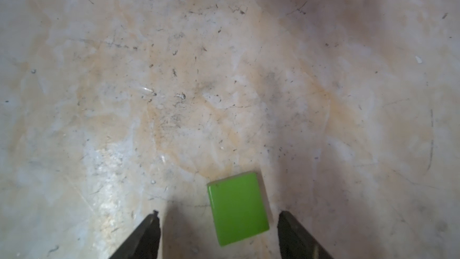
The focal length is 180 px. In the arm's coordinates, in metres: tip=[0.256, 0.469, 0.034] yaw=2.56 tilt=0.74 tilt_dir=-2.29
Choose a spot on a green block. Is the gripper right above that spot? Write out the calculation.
Green block: at (238, 208)
Spot straight below the gripper: (216, 228)
Error right in the image ~ 0.013 m
Error up in the image ~ 0.010 m
Image right, in the arm's axes = (cos(yaw), sin(yaw)) = (cos(2.56), sin(2.56)) = (-0.836, 0.549)
Image up, in the arm's axes = (-sin(yaw), cos(yaw)) = (-0.549, -0.836)
Move = error right * image right + error up * image up = 0.013 * (-0.836, 0.549) + 0.010 * (-0.549, -0.836) = (-0.016, -0.001) m
Target = tip + move = (0.256, 0.469) + (-0.016, -0.001) = (0.240, 0.468) m
Length of the move = sqrt((-0.016)**2 + (-0.001)**2) = 0.016 m
Lined up (within 0.02 m)? 0.016 < 0.02, so yes
